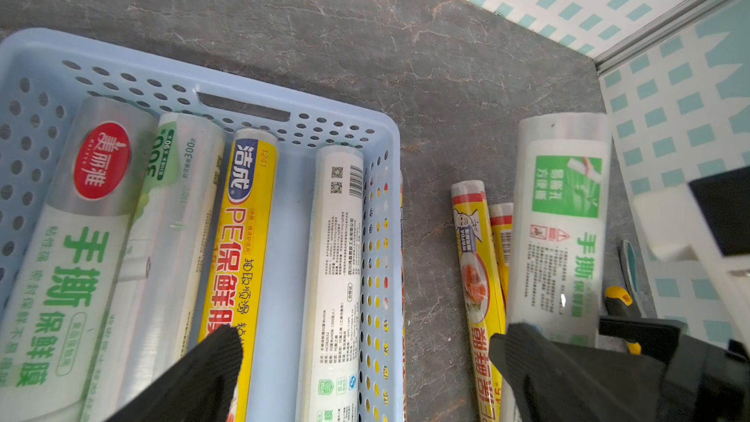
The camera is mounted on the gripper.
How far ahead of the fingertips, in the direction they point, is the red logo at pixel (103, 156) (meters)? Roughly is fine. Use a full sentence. Along the tool axis, the red logo at pixel (103, 156) sits beyond the tool tip by 0.11 meters.
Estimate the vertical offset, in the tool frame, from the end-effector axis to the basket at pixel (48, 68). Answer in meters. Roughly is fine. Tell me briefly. Move the gripper 0.07 meters up.
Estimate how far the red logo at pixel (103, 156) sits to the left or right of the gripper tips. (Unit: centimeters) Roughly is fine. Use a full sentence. The off-center distance of the red logo at pixel (103, 156) from the gripper centerline is 18 centimeters to the left.
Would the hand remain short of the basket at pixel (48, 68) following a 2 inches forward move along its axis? yes
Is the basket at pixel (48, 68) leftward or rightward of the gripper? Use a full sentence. Horizontally, the basket at pixel (48, 68) is offset from the gripper to the left.
